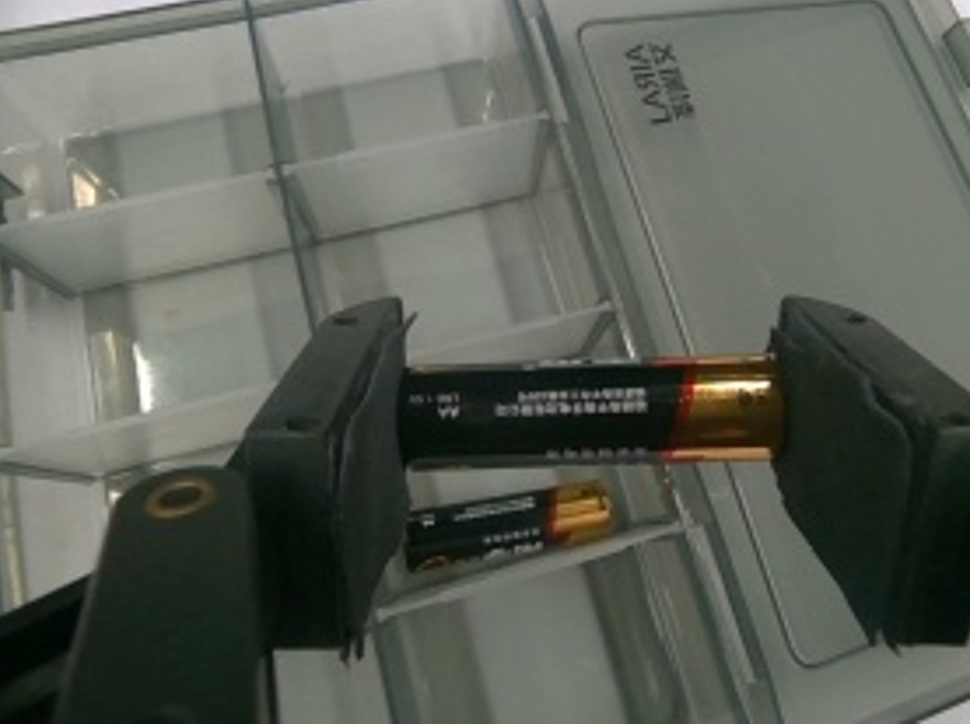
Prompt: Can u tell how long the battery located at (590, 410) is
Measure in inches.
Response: Approximately 1.7 inches.

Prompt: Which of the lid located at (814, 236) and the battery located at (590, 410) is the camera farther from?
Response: The lid is the farther one.

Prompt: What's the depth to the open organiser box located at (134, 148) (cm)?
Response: The depth is 21.2 centimetres.

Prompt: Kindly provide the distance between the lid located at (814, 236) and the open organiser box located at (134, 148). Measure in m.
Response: Best guess: 0.194 metres.

